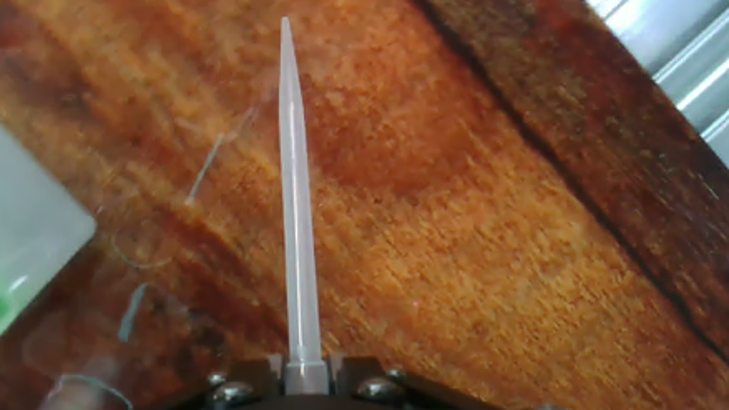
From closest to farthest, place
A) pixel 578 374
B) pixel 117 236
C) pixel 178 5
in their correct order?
pixel 178 5 < pixel 117 236 < pixel 578 374

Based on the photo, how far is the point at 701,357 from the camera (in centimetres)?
41.1

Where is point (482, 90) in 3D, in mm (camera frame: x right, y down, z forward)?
(58, -57, 371)

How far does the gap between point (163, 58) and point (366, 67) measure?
3.89 inches

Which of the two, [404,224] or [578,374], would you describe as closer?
[404,224]

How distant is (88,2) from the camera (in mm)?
348

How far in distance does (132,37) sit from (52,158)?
7.2 cm

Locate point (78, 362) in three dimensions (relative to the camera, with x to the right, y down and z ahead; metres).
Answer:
(-0.149, 0.082, 0.390)

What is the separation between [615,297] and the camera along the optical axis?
0.400 m

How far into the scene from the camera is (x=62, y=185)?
364mm

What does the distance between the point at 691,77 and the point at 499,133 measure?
98mm

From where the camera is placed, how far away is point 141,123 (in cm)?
36.3

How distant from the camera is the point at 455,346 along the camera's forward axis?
1.315 ft

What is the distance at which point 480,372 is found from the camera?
40.5cm

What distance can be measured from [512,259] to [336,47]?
14.1cm

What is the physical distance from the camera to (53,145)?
1.190ft

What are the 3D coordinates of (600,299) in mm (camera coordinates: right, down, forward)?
(121, 48, 400)

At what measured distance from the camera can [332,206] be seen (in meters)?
0.379

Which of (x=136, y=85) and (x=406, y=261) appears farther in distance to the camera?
(x=406, y=261)

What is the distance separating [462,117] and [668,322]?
15.4 centimetres

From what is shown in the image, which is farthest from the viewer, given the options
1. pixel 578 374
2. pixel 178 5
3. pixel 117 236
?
pixel 578 374

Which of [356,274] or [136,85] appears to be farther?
[356,274]

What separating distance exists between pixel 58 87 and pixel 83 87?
0.012 meters
